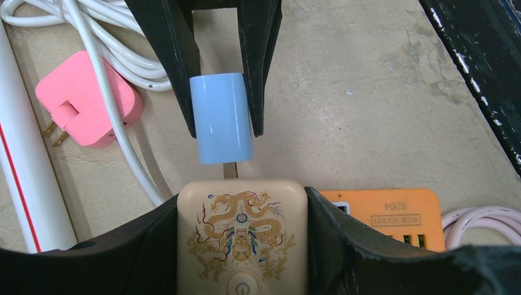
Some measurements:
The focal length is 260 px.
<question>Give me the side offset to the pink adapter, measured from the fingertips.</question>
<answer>Left: 13.7 cm.</answer>
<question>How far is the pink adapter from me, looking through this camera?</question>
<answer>Roughly 19.3 cm.</answer>
